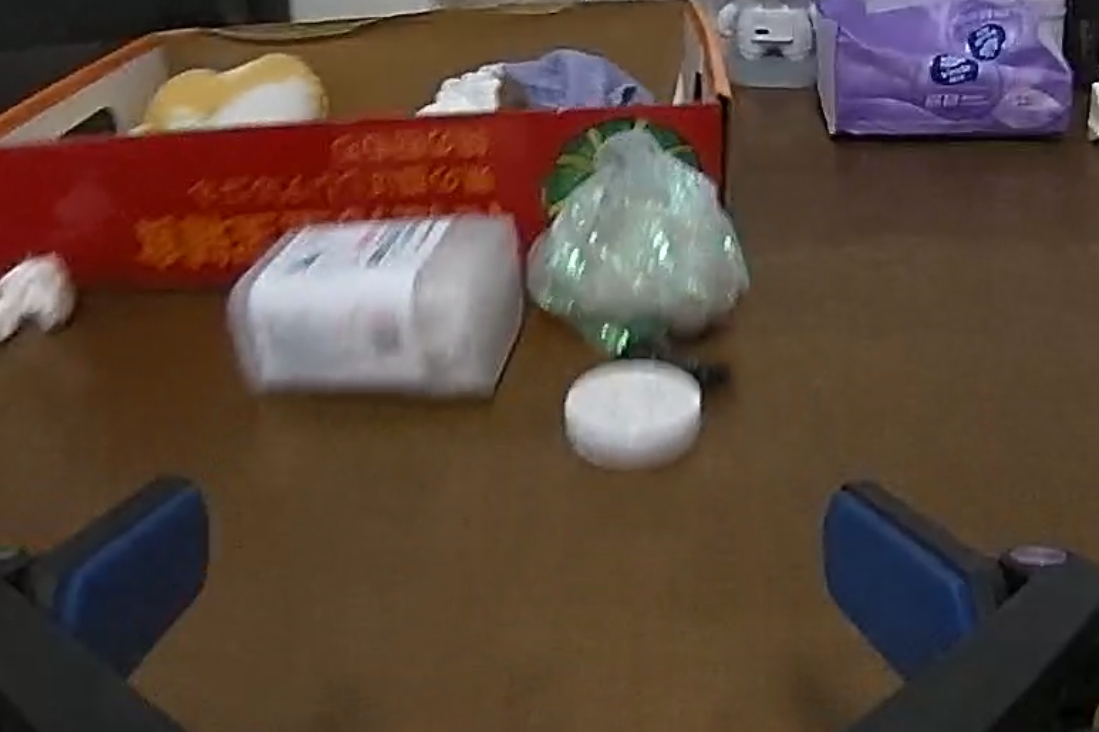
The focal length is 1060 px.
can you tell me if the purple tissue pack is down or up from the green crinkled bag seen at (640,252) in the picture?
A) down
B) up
B) up
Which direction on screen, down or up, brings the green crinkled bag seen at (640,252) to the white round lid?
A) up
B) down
B) down
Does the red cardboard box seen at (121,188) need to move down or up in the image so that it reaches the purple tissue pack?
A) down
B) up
B) up
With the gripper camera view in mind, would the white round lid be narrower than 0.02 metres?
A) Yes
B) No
B) No
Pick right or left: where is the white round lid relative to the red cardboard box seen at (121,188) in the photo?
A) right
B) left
A) right
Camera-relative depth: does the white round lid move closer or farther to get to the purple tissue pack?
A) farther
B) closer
A) farther
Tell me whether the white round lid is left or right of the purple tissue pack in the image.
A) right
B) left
B) left
